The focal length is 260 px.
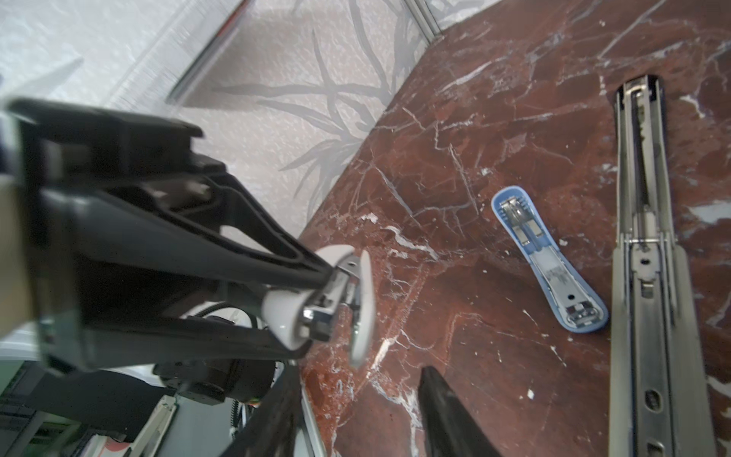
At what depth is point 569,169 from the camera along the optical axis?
0.783 ft

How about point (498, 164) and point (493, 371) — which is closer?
point (493, 371)

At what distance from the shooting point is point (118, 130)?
9.4 cm

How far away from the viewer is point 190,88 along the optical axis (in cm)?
48.8

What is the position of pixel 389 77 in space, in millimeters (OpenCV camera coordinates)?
(88, -378, 679)

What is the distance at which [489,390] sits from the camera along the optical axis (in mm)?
198

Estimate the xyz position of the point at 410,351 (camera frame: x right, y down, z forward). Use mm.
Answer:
(55, 115, 262)

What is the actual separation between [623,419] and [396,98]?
0.620 m

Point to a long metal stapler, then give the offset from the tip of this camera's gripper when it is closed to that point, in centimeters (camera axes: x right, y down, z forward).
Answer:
[645,276], offset (16.9, -2.5, 5.5)

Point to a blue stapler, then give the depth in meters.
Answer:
[550, 260], 0.199 meters

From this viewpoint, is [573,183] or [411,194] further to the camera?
[411,194]

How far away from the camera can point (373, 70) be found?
2.156ft

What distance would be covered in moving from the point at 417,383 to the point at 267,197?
521 mm

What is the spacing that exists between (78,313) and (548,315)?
26.7 centimetres

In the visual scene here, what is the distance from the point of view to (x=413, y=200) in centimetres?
37.8

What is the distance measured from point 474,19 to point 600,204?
0.510 m

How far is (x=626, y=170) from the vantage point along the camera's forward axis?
0.611ft

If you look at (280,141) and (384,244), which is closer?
(384,244)

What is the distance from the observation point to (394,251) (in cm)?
35.4
